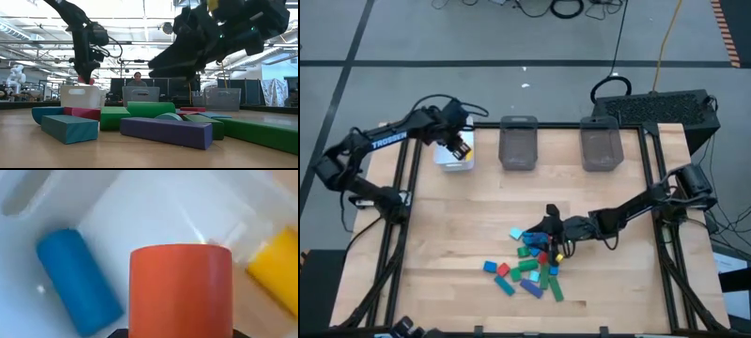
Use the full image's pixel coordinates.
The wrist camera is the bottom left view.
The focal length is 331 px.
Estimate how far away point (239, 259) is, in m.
0.195
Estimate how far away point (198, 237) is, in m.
0.201
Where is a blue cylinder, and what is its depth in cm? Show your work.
Pixel: (79, 281)
Endpoints: (50, 232), (104, 327)
Span in the image = √((104 - 50)² + (327 - 232)²) = 109 px
True span ≈ 6.6 cm
Distance = focal length × true span / span in the image = 331 × 6.6 / 109 = 20.0 cm
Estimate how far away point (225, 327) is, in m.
0.085
